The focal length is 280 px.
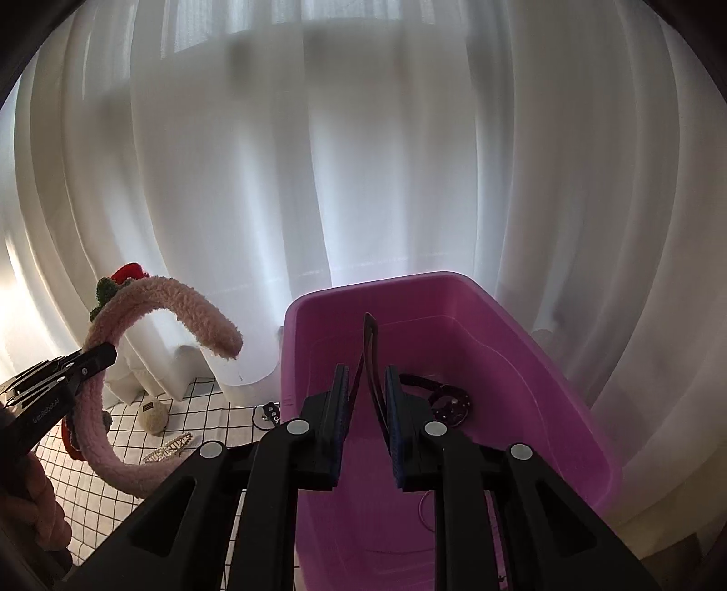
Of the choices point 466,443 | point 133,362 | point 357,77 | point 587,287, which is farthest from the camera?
point 133,362

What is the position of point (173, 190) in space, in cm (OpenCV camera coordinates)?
(-20.8, -12.8, 23.0)

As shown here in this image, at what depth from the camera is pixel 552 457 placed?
0.685 ft

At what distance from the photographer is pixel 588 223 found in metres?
0.295

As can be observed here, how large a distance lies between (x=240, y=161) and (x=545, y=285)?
45.8cm

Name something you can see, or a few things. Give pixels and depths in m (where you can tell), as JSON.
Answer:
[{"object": "black ribbon", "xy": [271, 414], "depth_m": 0.415}, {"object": "beige pompom", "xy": [155, 416], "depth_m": 0.372}, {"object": "purple bin", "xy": [455, 291], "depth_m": 0.382}, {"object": "thin dark hair clip", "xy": [370, 346]}, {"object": "white checked cloth", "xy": [132, 455]}]

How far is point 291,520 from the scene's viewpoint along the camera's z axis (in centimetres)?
4.9

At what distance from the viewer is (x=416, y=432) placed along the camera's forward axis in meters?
0.080

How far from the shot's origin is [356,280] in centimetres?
40.9

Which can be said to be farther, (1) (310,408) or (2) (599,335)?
(2) (599,335)

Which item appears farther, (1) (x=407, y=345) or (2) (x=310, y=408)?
(1) (x=407, y=345)

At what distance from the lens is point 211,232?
280 millimetres

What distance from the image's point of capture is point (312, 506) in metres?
0.165

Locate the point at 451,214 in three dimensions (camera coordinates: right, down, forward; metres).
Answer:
(0.115, -0.126, 0.344)

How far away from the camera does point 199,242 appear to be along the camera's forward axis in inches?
10.70

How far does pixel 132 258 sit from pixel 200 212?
0.659ft

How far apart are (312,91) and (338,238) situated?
202mm

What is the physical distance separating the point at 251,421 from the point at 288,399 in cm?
25.1
